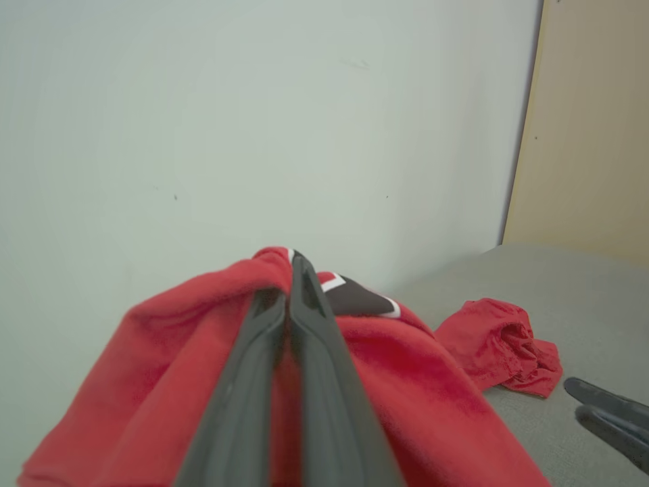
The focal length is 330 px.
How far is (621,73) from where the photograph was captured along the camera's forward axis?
1.11 m

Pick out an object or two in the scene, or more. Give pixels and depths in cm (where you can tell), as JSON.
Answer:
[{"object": "jersey", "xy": [425, 405]}, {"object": "beige panel", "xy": [629, 134], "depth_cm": 116.4}]

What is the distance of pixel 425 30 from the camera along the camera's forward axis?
0.81 meters

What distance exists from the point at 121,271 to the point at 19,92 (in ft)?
0.83

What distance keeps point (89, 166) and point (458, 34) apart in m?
0.97

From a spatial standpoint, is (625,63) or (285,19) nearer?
(285,19)

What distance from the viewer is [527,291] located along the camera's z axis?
80.4cm

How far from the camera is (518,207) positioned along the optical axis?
4.743ft

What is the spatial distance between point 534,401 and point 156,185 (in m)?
0.60

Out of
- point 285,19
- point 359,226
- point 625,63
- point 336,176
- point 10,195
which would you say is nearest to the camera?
point 10,195

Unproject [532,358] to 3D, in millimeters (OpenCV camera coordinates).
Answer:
(284, 158, 489)

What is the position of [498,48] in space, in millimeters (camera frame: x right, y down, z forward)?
(565, -637, 1112)

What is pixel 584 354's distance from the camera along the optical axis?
0.58 metres

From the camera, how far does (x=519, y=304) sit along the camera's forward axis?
739 millimetres

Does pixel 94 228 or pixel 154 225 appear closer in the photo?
pixel 94 228

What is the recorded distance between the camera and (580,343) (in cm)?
61.0

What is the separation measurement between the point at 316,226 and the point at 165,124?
370 mm

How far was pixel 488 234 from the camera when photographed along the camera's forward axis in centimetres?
145.5
